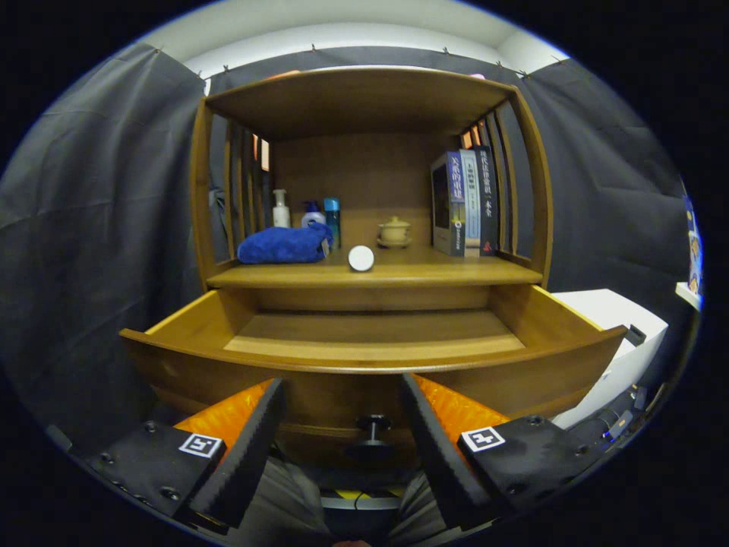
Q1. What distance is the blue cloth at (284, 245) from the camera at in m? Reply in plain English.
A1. The camera sees the blue cloth at (284, 245) at a depth of 0.477m.

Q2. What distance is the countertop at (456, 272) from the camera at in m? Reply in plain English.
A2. The camera sees the countertop at (456, 272) at a depth of 0.382m.

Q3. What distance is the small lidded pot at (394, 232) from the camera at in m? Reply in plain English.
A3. The camera sees the small lidded pot at (394, 232) at a depth of 0.623m.

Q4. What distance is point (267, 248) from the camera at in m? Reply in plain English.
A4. The camera sees point (267, 248) at a depth of 0.479m.

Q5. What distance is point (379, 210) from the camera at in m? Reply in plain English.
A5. The camera sees point (379, 210) at a depth of 0.712m.

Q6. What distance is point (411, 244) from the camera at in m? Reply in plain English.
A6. The camera sees point (411, 244) at a depth of 0.725m.

